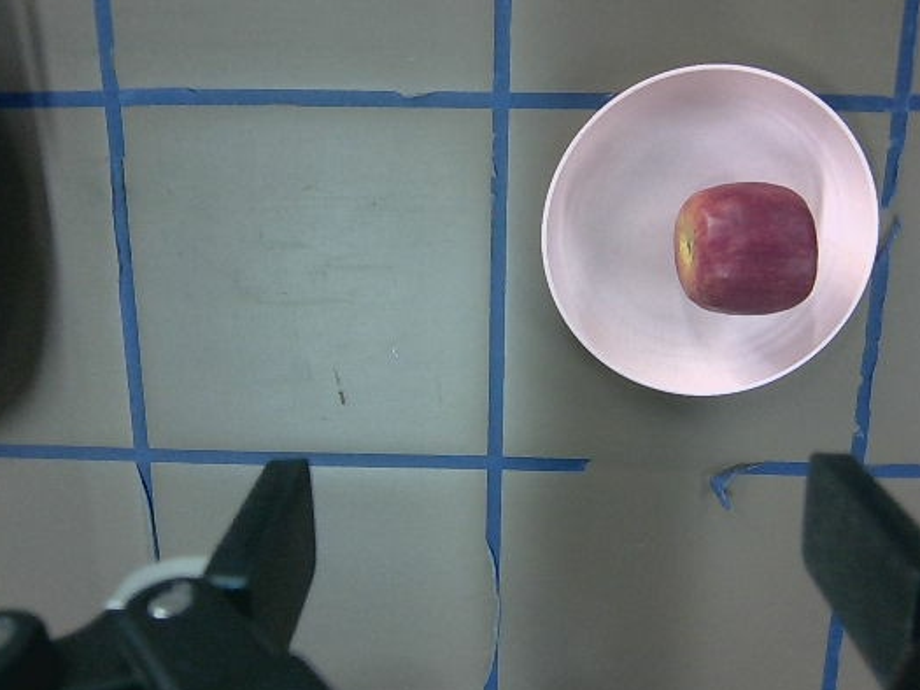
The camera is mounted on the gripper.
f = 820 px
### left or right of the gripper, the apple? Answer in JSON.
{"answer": "right"}

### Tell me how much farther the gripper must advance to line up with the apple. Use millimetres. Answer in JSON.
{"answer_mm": 281}

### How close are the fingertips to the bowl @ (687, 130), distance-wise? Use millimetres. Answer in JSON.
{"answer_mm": 366}

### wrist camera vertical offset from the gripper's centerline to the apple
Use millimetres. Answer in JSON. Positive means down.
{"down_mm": -1}

